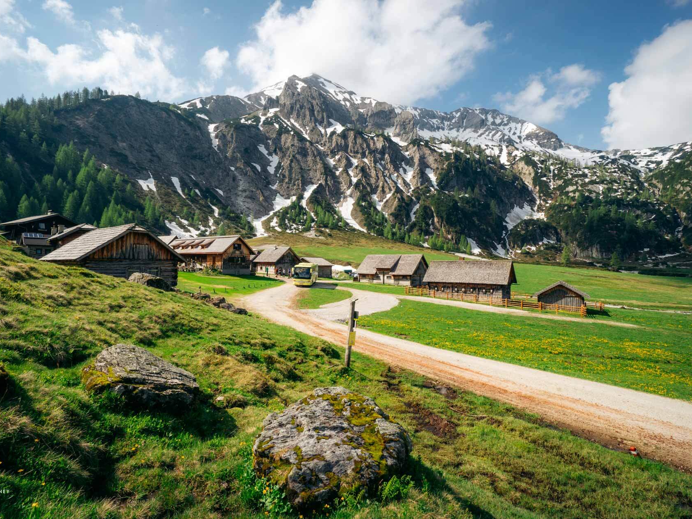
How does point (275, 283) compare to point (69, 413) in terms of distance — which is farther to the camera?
point (275, 283)

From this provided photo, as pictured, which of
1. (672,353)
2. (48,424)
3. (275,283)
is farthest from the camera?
(275,283)

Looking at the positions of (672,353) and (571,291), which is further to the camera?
(571,291)

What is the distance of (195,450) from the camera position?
6462 millimetres

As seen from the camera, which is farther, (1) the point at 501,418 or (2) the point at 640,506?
(1) the point at 501,418

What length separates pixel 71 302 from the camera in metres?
13.0

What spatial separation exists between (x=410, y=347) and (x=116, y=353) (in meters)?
17.4

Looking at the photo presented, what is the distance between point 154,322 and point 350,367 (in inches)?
384

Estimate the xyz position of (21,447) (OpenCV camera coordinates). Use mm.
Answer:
(-4968, 2885, 4465)

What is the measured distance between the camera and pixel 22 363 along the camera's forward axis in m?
7.33

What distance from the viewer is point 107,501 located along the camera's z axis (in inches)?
179

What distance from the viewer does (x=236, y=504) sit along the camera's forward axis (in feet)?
17.3

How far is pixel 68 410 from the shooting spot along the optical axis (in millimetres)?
5762

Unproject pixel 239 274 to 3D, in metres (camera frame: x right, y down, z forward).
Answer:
(-23.74, 3.53, 66.86)

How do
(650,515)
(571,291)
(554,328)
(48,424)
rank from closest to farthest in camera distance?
(48,424), (650,515), (554,328), (571,291)

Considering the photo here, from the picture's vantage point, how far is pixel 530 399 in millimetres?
14397

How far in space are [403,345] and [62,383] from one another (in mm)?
18762

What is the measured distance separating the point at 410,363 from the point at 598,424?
819 cm

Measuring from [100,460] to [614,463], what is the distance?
13.5 m

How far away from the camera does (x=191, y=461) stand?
6.09 meters

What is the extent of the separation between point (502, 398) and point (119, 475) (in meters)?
14.4

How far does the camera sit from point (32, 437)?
4703mm

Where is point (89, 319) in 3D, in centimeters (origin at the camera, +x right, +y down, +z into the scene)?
(-1024, 243, 1175)
